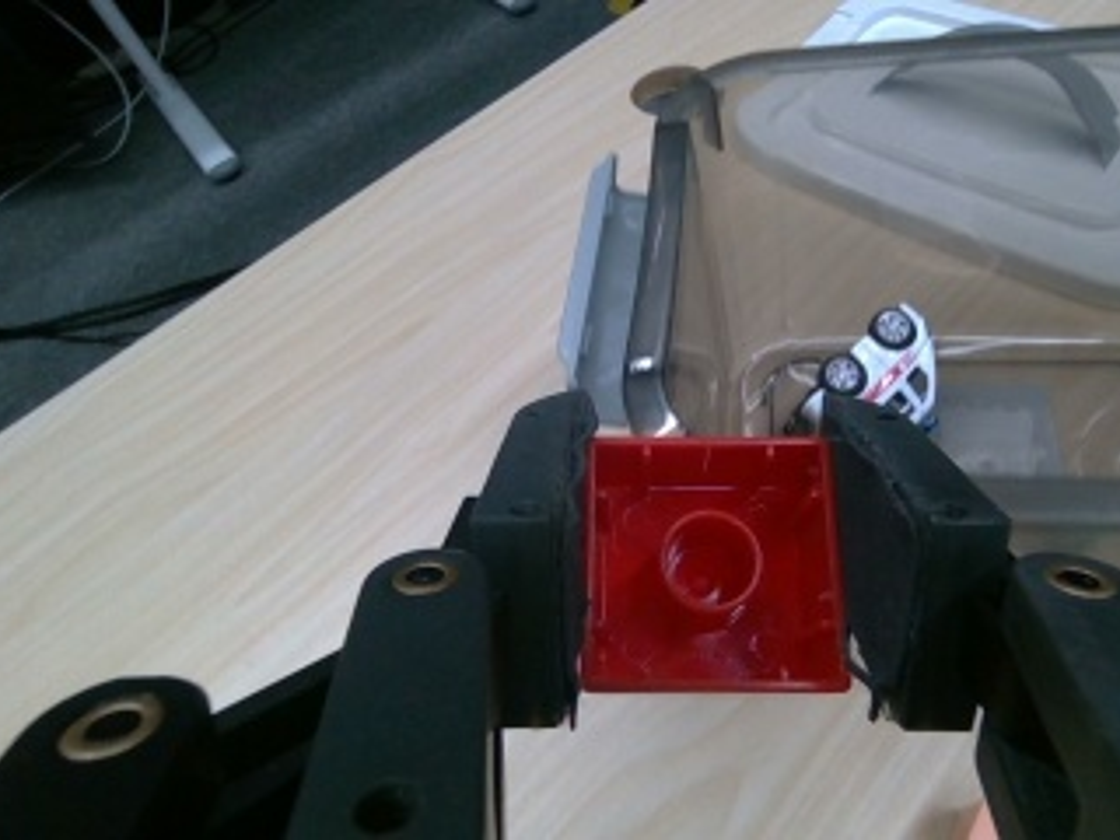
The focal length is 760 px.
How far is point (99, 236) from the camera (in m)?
1.490
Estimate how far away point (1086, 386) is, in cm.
30.9
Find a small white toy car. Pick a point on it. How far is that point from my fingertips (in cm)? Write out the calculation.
Where the fingertips would meet: at (704, 471), depth ≈ 11.4 cm
Small white toy car: at (880, 376), depth ≈ 27.6 cm
Forward = object depth - fingertip depth = 27.6 - 11.4 = 16.2 cm
Right of the fingertips ≈ 7.7 cm
Down from the fingertips ≈ -2.4 cm
Total distance = √(forward² + right² + down²) = √(16.2² + 7.7² + (-2.4)²) = 18.1 cm
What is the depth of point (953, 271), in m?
0.324
